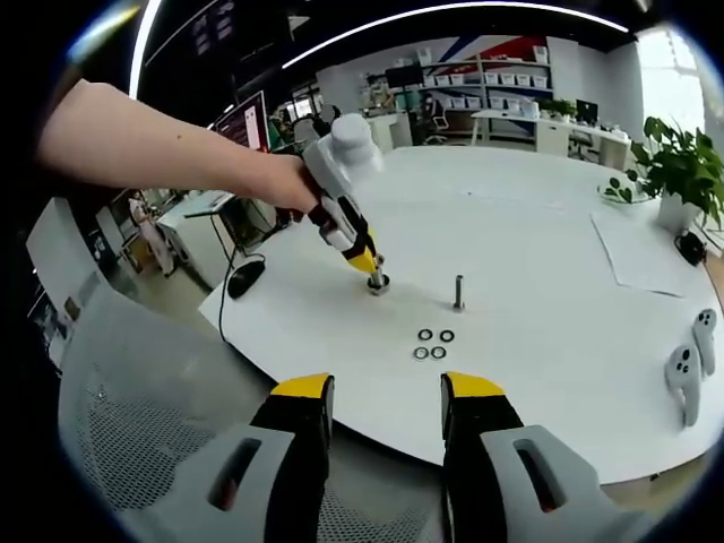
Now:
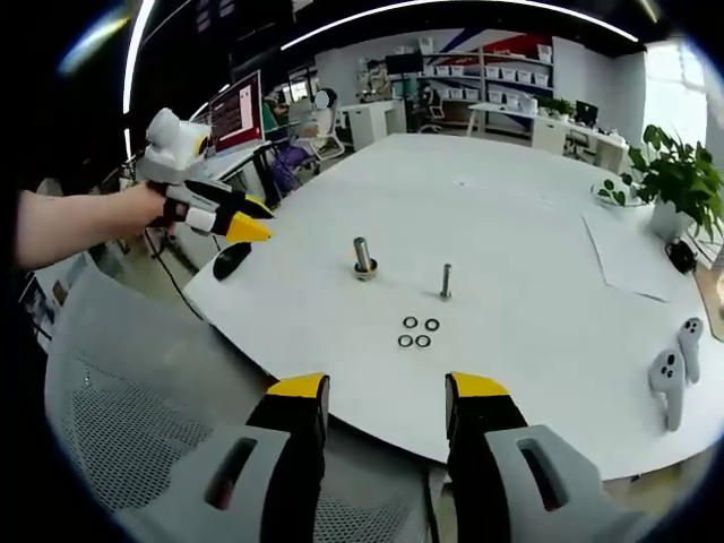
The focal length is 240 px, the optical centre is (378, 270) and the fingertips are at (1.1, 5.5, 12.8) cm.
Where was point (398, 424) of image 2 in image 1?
[413, 435]
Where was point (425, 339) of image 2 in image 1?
[440, 351]
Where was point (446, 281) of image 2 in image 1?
[459, 292]
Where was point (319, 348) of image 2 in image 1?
[336, 361]
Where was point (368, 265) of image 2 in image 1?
[381, 280]
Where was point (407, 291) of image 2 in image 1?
[421, 304]
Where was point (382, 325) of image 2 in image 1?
[397, 338]
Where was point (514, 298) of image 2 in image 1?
[527, 304]
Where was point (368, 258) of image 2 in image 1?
[380, 274]
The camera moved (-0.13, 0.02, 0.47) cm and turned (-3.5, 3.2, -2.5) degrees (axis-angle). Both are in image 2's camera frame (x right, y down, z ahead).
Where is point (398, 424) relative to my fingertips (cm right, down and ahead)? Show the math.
Match in image 1: (413, 435)
Lens distortion: too large to triangulate
Estimated depth ~ 21.1 cm
Right of the camera ~ 2.1 cm
Down from the camera ~ 16.1 cm
Offset = (right, down, depth) - fingertips = (2.1, 16.1, 21.1) - (1.1, 5.5, 12.8) = (1.0, 10.6, 8.3) cm
Between the fingers? no
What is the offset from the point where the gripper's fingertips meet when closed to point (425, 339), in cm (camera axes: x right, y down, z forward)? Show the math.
Match in image 1: (440, 351)
Lens distortion: small
With the camera's turn undone = (440, 351) rotated by (3.5, -3.2, 2.5) degrees = (422, 336)
Shift in x = 422 - 425 = -3 px, too small to triangulate
Estimated depth ~ 28.2 cm
Right of the camera ~ 5.8 cm
Down from the camera ~ 8.5 cm
Offset = (right, down, depth) - fingertips = (5.8, 8.5, 28.2) - (1.1, 5.5, 12.8) = (4.7, 3.0, 15.4) cm
Between the fingers? no
